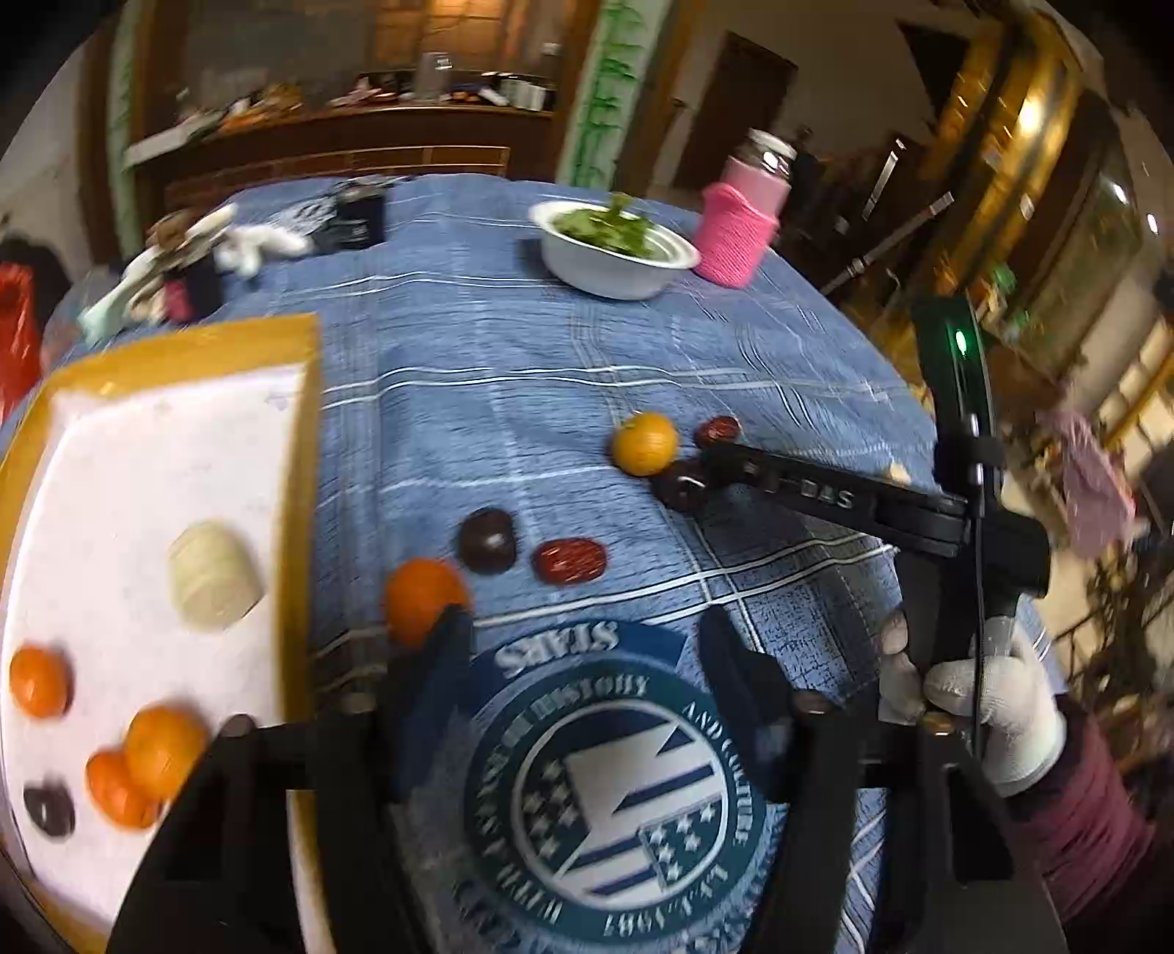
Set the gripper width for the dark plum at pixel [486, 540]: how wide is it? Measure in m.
0.025 meters

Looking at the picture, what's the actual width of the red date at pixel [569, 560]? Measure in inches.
0.8 inches

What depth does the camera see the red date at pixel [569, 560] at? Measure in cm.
18.0 centimeters

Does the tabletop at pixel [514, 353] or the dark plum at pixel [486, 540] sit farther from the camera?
The tabletop

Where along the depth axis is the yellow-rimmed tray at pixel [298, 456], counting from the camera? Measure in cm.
15.6 centimeters

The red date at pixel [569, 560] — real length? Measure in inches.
1.2 inches

